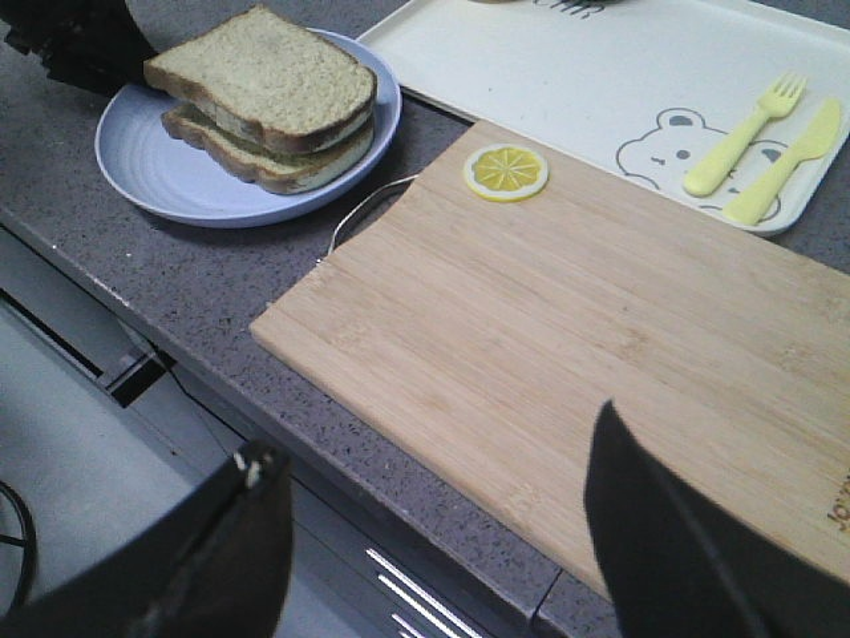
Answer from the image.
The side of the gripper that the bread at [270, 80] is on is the left.
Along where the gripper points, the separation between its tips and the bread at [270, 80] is 15.2 inches.
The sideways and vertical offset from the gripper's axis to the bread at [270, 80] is 4.4 inches left and 2.2 inches up.
